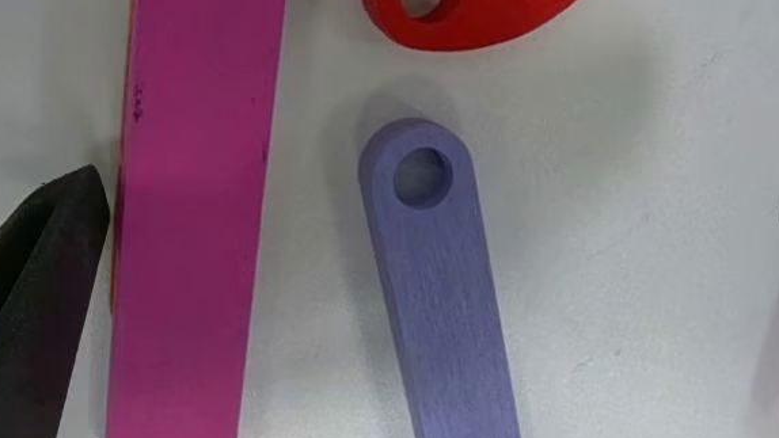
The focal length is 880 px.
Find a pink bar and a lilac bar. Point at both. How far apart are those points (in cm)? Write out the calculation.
Pink bar: at (204, 144), depth ≈ 12.4 cm
Lilac bar: at (447, 342), depth ≈ 14.9 cm
Gap across the image ≈ 4.8 cm
Depth gap = 14.9 - 12.4 = 2.5 cm
Distance = √(gap across the image² + depth gap²) = √(4.8² + 2.5²) = 5.4 cm
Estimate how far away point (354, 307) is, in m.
0.149
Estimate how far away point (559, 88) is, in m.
0.150
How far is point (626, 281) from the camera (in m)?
0.167
